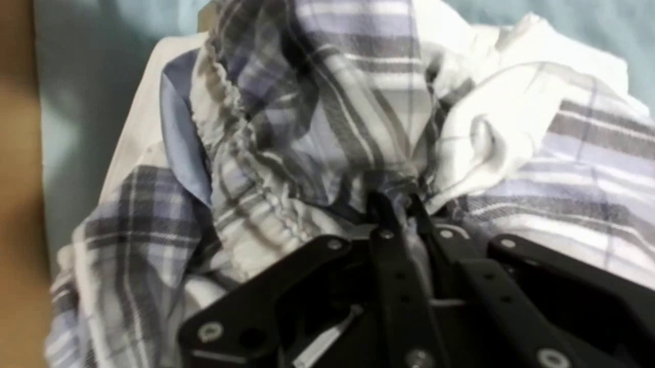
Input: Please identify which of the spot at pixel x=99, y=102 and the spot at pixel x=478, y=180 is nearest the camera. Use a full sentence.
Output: In the comparison between the spot at pixel x=99, y=102 and the spot at pixel x=478, y=180, the closer to the camera is the spot at pixel x=478, y=180.
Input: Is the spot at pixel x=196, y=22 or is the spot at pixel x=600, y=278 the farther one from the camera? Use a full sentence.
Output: Comparing the spot at pixel x=600, y=278 and the spot at pixel x=196, y=22, the more distant object is the spot at pixel x=196, y=22.
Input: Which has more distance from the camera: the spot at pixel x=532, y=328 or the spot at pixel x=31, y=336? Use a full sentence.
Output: Of the spot at pixel x=31, y=336 and the spot at pixel x=532, y=328, the camera is farther from the spot at pixel x=31, y=336.
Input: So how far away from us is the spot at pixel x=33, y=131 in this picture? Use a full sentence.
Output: The camera sees the spot at pixel x=33, y=131 at a depth of 10.6 inches.
